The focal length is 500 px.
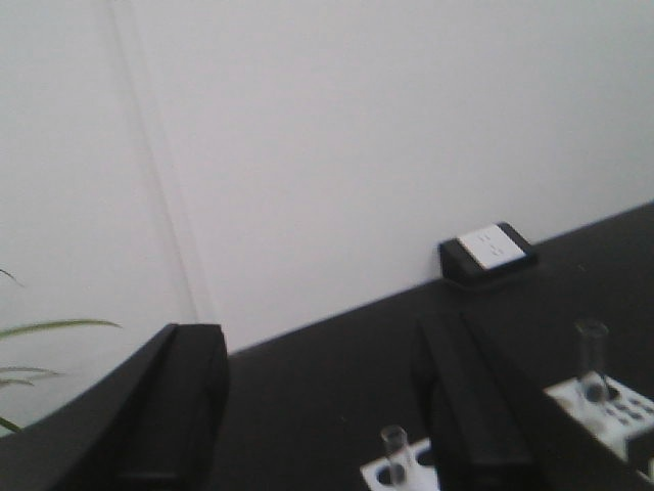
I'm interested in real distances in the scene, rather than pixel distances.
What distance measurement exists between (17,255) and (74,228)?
0.08 m

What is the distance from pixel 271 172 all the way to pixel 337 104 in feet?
0.51

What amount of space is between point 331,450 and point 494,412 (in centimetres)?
52.3

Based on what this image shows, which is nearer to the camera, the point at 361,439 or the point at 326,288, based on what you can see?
the point at 361,439

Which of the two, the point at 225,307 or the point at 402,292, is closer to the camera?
the point at 225,307

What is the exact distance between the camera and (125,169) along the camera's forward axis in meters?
0.72

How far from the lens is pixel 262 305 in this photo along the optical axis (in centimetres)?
83.1

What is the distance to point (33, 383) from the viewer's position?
0.72m

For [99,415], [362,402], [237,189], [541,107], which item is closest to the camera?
[99,415]

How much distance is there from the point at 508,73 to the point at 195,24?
55.4cm

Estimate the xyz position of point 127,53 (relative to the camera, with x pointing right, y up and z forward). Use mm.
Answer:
(-260, 233, 696)

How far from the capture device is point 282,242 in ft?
2.70

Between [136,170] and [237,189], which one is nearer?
[136,170]

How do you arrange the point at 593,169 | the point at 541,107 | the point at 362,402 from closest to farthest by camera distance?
the point at 362,402 < the point at 541,107 < the point at 593,169

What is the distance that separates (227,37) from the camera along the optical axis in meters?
0.74

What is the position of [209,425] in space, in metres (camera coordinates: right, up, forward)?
(-0.021, -0.040, 0.099)

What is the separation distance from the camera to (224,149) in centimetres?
76.4

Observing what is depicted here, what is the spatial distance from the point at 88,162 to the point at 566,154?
2.824 ft

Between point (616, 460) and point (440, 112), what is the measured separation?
0.87 m

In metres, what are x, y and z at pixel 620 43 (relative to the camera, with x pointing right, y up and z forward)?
(0.594, 0.352, 0.994)

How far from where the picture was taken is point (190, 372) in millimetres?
99

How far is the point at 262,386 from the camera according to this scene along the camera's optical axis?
710 mm

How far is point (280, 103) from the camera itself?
0.78 m
